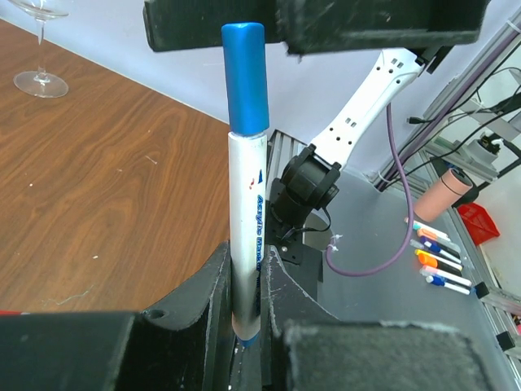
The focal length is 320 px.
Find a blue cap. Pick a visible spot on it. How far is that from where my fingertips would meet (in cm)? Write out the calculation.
Where the fingertips would meet: at (248, 250), depth: about 14.8 cm
Blue cap: at (242, 38), depth: about 8.7 cm
Forward = object depth - fingertip depth = 8.7 - 14.8 = -6.1 cm
Right of the fingertips: about 0.2 cm
Down from the fingertips: about -6.8 cm
Straight-line distance = sqrt(forward^2 + right^2 + down^2) = sqrt((-6.1)^2 + 0.2^2 + (-6.8)^2) = 9.1 cm
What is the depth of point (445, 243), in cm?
74.6
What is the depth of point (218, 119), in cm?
79.7
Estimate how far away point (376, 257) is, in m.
0.621
